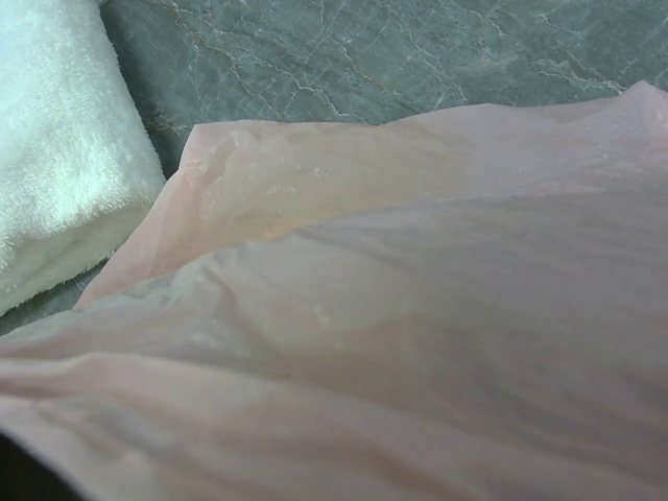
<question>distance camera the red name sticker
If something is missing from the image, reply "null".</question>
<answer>null</answer>
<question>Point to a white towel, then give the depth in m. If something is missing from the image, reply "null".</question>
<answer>52,157, 0.189 m</answer>
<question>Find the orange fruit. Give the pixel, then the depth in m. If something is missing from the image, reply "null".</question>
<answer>null</answer>
